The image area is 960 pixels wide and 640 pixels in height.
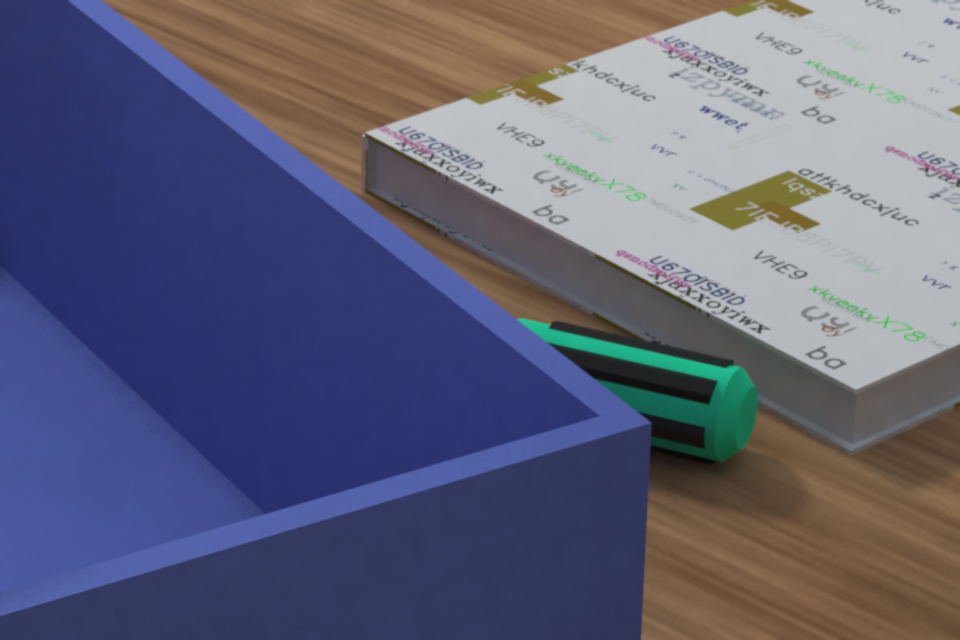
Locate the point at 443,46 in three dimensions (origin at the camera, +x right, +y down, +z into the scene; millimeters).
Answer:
(-9, -64, 829)

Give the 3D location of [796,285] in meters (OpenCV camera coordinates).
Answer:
(0.062, -0.007, 0.694)

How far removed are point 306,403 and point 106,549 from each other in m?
0.047

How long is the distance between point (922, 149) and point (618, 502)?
24.5cm

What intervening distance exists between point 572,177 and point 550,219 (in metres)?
0.020

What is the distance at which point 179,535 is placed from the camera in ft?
2.062

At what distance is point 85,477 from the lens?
646mm

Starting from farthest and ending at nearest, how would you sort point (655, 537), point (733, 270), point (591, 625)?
point (733, 270), point (655, 537), point (591, 625)

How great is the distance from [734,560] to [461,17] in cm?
24.8

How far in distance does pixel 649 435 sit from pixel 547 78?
0.873 ft

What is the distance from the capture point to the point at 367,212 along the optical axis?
1.909ft

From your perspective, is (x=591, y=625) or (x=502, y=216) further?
(x=502, y=216)

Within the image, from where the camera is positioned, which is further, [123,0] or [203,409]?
[123,0]

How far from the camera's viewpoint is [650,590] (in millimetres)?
621

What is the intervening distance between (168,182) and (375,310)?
7.5 centimetres

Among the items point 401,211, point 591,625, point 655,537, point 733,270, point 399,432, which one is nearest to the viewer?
point 591,625

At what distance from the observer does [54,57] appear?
670mm

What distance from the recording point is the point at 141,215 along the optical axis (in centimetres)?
65.2

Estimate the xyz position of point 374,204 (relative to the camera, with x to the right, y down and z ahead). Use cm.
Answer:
(-2.2, -2.5, 75.4)

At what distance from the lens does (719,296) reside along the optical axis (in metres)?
0.689

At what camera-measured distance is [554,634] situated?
0.529 m

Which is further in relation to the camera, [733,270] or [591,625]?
[733,270]

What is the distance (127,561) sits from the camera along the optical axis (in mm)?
485
